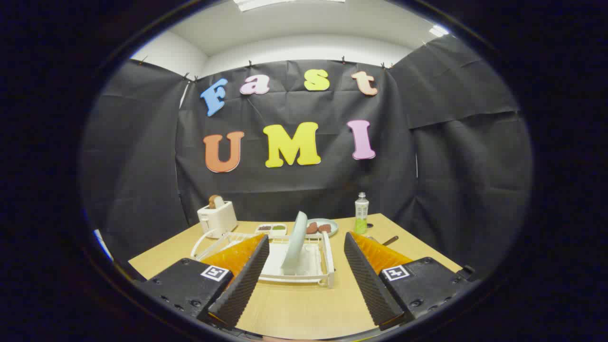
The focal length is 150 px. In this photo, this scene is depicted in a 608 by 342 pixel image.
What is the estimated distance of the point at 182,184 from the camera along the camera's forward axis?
872mm

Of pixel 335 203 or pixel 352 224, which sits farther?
pixel 335 203

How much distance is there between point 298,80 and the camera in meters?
0.902

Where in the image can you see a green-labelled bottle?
[361, 213]

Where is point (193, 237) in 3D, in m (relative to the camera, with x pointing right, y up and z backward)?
(-0.584, -0.362, -0.541)

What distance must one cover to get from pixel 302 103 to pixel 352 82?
17.88 inches

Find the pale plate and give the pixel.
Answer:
(296,242)

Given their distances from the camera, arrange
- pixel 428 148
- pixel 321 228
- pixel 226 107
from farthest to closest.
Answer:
pixel 226 107 > pixel 428 148 > pixel 321 228

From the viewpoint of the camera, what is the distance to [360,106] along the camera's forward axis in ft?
3.073

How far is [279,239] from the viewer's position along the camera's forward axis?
59.4 cm

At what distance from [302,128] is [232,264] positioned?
3.125ft

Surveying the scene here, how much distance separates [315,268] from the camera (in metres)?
0.378

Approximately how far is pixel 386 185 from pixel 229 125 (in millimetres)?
1179

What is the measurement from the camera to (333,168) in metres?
0.947

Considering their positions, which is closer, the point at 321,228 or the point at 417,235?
the point at 321,228

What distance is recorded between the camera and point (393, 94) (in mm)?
911

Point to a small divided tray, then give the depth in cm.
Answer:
(271,229), 70.5 cm

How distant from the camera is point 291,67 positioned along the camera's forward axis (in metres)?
0.892

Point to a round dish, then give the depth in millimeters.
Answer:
(334, 226), 695 millimeters

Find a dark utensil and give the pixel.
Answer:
(390,240)

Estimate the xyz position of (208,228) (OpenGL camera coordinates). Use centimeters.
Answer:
(-45.9, -28.3, -54.8)

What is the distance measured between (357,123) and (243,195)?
0.932 m

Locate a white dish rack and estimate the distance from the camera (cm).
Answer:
(313,268), 37.6 cm
